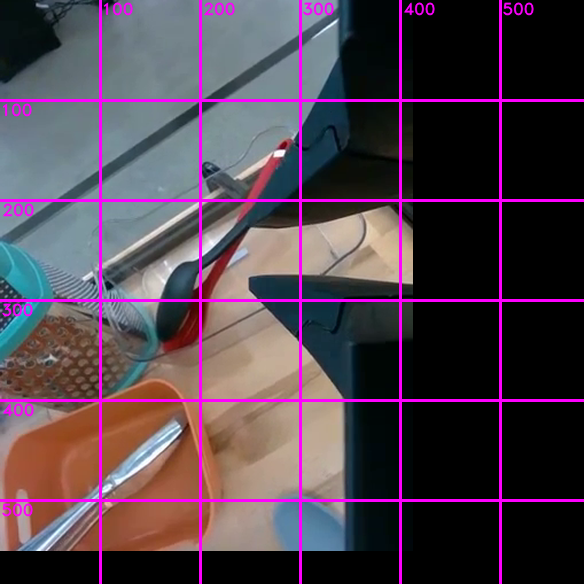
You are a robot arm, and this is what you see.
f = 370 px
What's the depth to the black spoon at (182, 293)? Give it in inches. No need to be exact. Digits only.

16

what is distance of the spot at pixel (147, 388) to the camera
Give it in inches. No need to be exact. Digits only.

15

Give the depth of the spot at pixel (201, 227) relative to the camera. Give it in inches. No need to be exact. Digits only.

19

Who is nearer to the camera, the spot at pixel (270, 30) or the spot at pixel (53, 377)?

spot at pixel (53, 377)

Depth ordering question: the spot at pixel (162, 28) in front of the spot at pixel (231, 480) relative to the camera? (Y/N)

N

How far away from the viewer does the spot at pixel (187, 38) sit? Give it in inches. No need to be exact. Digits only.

78

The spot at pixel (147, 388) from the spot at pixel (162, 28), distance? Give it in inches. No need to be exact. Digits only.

90

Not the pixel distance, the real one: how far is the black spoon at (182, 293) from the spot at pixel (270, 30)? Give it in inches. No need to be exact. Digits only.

75

